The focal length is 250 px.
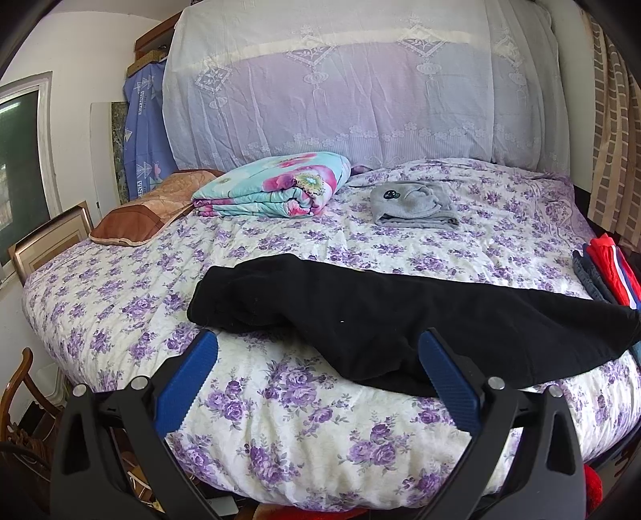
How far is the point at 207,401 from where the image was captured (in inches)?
8.05

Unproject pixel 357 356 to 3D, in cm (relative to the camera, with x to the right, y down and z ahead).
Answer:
(4.1, 9.5, 23.8)

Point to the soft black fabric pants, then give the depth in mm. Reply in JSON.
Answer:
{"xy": [401, 319], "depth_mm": 284}

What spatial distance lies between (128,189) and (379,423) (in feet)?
6.008

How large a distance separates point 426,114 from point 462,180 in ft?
0.943

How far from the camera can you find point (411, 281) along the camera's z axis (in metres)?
0.344

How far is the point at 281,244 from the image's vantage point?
49.9 cm

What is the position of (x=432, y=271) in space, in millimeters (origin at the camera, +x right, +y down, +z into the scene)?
(205, 15, 409)

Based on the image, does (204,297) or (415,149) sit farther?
(415,149)

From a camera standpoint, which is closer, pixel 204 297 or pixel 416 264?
pixel 204 297

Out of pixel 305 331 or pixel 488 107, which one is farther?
pixel 488 107

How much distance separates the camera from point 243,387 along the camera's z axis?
8.84 inches

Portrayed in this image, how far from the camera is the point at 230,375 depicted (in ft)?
0.763

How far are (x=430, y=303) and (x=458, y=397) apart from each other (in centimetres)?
26.2

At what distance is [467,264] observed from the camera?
412 mm

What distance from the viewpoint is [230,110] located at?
2.916 feet

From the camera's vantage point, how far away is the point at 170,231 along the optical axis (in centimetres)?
63.6

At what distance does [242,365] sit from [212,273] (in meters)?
0.122
